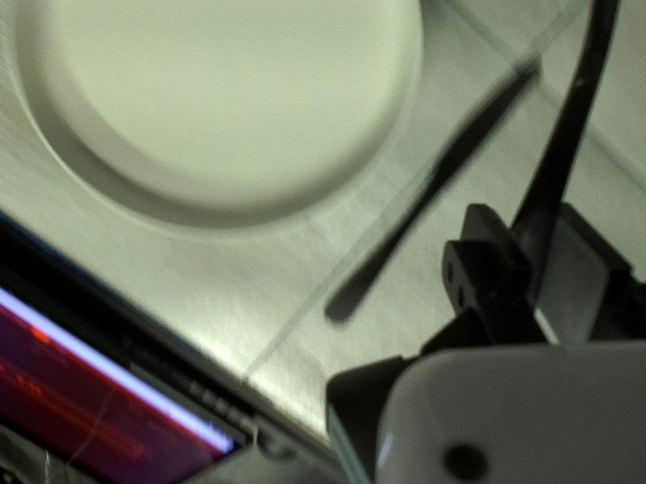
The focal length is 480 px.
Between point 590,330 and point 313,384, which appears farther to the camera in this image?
point 313,384

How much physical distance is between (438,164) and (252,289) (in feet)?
0.536

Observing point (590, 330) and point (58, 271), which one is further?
point (58, 271)

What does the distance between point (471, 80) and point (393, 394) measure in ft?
1.009

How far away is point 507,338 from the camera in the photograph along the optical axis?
102 millimetres

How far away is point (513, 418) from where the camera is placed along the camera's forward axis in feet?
0.236

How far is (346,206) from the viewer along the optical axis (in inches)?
13.72

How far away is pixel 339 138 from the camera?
13.26 inches

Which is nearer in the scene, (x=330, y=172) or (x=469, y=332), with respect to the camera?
(x=469, y=332)

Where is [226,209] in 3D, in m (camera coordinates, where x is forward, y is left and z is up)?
(0.338, 0.068, 0.023)

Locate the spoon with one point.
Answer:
(569,134)

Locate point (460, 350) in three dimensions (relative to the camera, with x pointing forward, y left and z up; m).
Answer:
(0.084, -0.024, -0.019)

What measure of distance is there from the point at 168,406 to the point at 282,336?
0.098m

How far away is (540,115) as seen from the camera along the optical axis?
1.137 ft

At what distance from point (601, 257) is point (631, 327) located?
0.064ft

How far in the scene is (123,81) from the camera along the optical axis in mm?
321

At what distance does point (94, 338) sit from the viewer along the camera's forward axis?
34.2 centimetres

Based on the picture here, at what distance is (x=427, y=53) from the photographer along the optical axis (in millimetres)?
333
